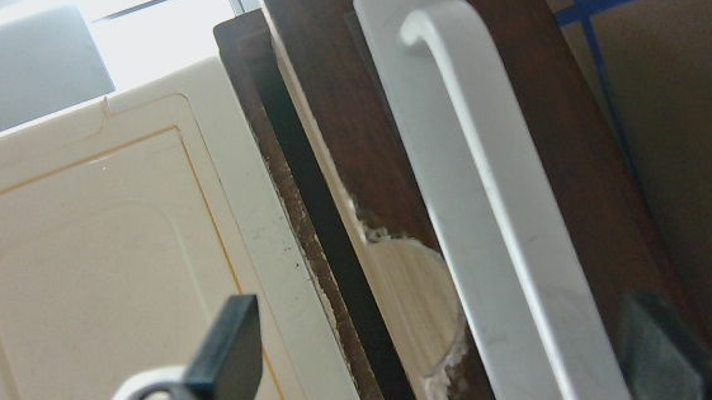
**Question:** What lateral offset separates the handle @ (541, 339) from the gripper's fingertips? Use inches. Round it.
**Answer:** right by 1 inch

